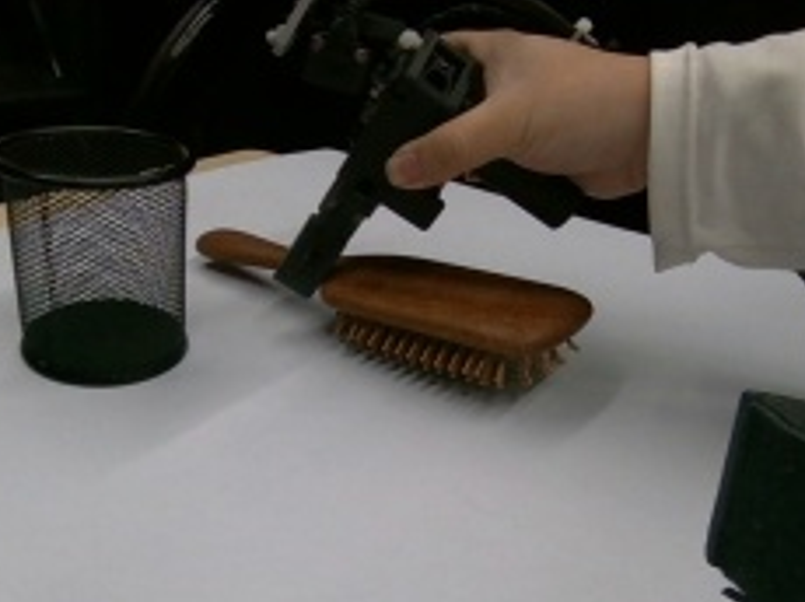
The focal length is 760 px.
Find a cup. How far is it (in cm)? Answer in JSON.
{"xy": [106, 183], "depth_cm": 30.7}
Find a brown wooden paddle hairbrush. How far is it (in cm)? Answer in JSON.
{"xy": [456, 320], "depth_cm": 36.7}
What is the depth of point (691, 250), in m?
0.338
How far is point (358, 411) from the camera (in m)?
0.360
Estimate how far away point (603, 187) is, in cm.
35.6
